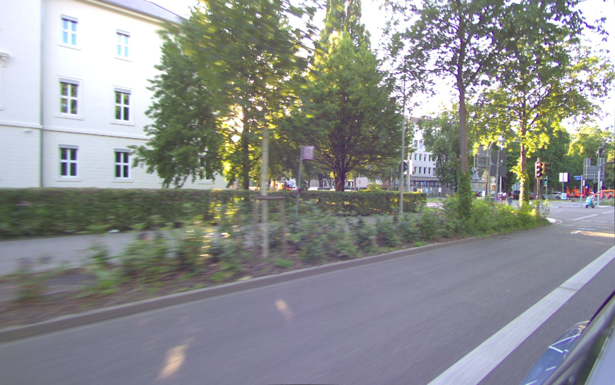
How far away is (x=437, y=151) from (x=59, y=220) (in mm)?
62032

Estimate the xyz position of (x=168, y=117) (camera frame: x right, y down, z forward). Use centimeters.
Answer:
(-622, -317, 1470)

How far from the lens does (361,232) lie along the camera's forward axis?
917cm

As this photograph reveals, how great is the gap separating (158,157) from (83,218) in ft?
22.1

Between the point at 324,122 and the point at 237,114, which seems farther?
the point at 324,122

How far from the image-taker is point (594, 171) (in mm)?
40433

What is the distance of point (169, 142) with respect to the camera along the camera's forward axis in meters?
14.1

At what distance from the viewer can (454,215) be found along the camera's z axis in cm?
1099

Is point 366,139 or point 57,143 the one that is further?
point 57,143

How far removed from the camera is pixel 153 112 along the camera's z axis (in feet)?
49.6

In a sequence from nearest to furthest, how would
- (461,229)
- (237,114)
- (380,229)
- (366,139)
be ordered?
1. (237,114)
2. (380,229)
3. (461,229)
4. (366,139)

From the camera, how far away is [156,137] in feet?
48.7

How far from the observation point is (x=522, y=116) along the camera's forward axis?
53.5 feet

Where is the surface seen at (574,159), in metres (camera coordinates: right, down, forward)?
(42.94, -4.37, 50.29)

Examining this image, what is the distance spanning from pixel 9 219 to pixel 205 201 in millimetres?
5024

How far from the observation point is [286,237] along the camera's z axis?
765 centimetres

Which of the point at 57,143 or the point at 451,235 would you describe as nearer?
the point at 451,235

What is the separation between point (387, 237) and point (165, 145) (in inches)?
457

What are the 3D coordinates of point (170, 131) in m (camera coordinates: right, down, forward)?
(-5.68, -2.36, 13.63)

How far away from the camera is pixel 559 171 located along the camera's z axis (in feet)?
162

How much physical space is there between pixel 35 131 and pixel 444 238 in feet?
76.0

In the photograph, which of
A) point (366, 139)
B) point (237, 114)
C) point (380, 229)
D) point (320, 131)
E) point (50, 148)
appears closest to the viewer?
point (237, 114)

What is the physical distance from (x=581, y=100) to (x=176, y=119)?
628 inches
